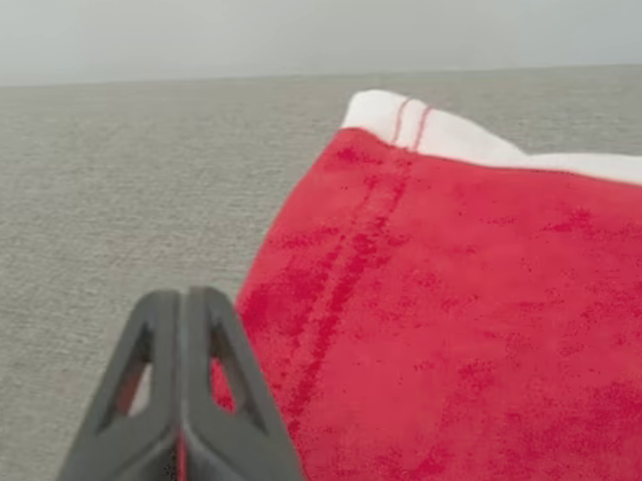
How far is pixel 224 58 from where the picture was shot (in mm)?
570

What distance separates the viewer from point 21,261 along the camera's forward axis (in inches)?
9.72

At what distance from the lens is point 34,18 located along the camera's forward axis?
1.947ft

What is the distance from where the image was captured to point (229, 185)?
0.27m

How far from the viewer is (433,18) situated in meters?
0.51

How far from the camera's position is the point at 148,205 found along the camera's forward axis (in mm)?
263

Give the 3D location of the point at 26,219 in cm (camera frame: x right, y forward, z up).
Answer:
(-10.5, 26.9, 0.8)

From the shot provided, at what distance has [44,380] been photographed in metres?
0.20

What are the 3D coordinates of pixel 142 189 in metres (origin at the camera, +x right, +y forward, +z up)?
(-0.063, 0.273, 0.019)

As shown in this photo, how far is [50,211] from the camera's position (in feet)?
0.89

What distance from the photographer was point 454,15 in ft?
1.67
